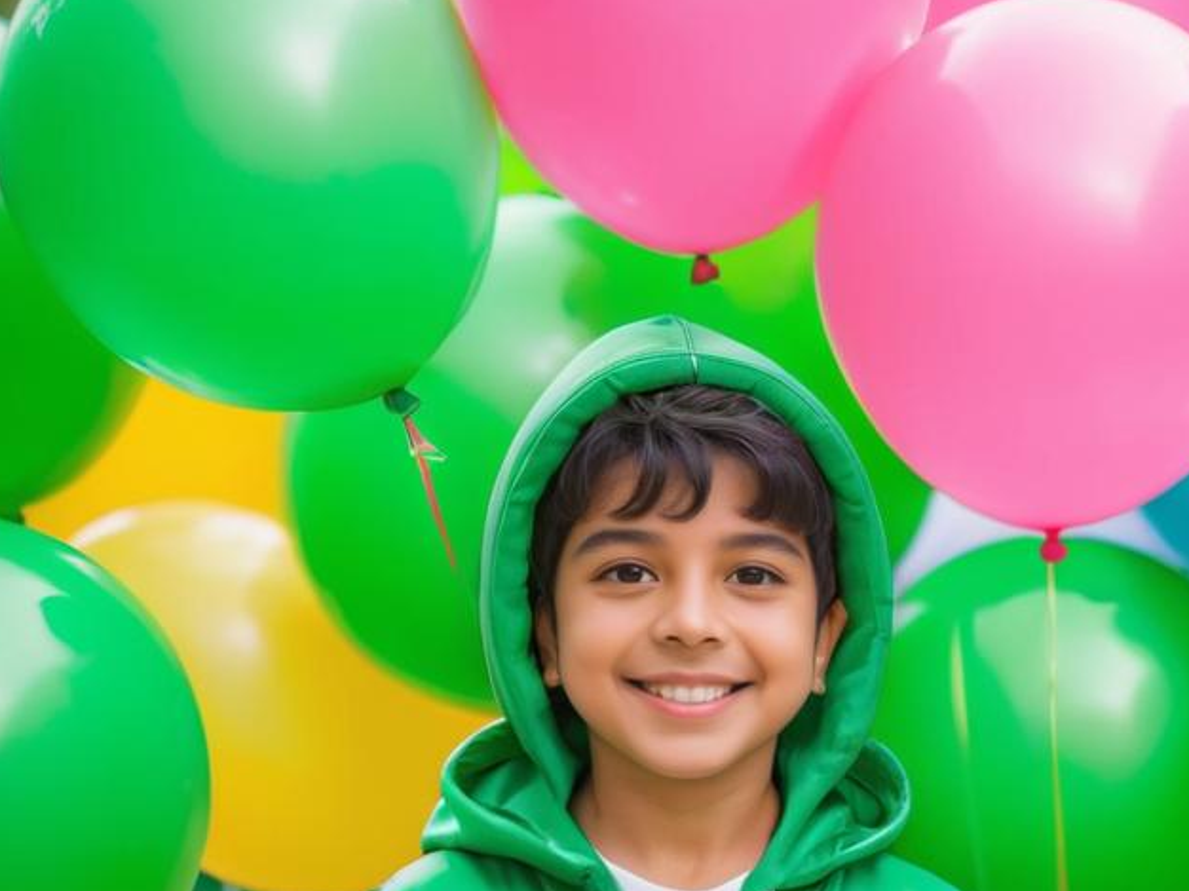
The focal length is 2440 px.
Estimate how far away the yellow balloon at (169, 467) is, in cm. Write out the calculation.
Endpoints: (25, 515), (281, 489)
True size ≈ 29.8 cm
Size in pixels = √((281 - 25)² + (515 - 489)²) = 257 px
Distance = focal length · true size / size in pixels = 2440 · 29.8 / 257 = 282.9 cm
